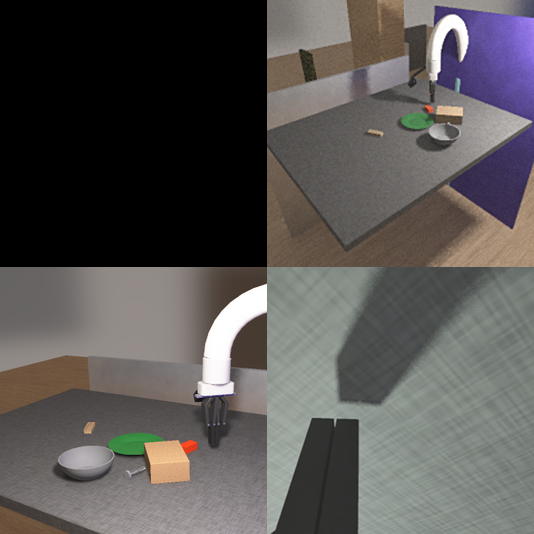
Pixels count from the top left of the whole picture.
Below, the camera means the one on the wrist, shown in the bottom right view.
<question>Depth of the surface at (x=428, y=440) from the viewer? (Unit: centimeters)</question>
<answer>The camera is 14.6 cm from the surface at (x=428, y=440).</answer>
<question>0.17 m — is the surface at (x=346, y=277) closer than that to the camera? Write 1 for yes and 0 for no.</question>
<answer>1</answer>
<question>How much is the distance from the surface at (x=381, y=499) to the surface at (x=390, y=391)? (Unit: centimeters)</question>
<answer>I get 7.8 cm.</answer>
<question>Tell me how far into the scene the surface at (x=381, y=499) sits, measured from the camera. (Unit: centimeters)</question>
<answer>17.7 cm.</answer>
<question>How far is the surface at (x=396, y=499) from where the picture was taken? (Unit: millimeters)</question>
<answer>Looks like 177 mm.</answer>
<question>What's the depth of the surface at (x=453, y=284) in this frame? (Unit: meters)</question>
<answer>Close to 0.101 m.</answer>
